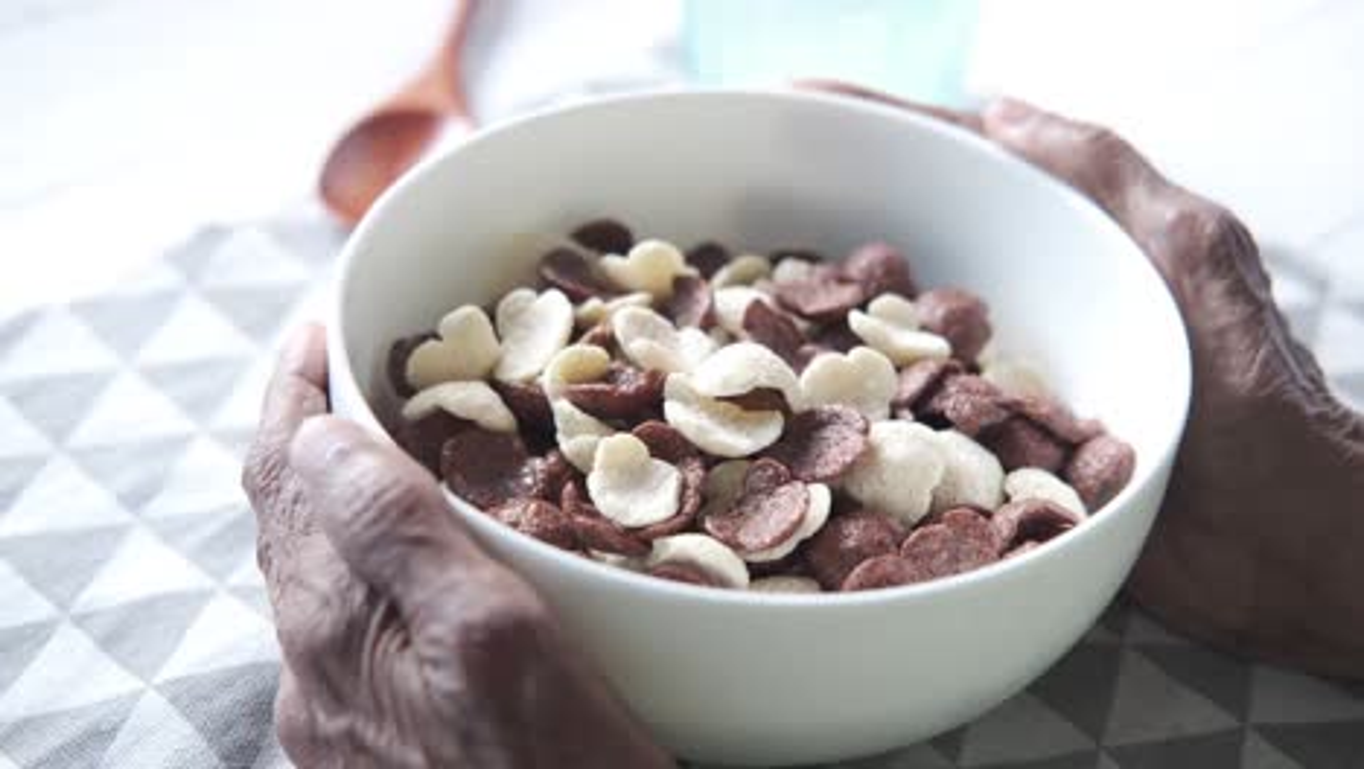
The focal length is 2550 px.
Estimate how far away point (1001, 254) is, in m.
0.538
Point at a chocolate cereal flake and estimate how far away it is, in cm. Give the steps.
Position in the image: (762, 511)
Endpoints: (727, 543), (800, 482)
Apparent size = √((800 - 727)² + (543 - 482)²) = 95 px
True size ≈ 1.7 cm
Depth = focal length · true size / apparent size = 2550 · 1.7 / 95 = 45.6 cm
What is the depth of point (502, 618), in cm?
40.4
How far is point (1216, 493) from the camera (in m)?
0.503
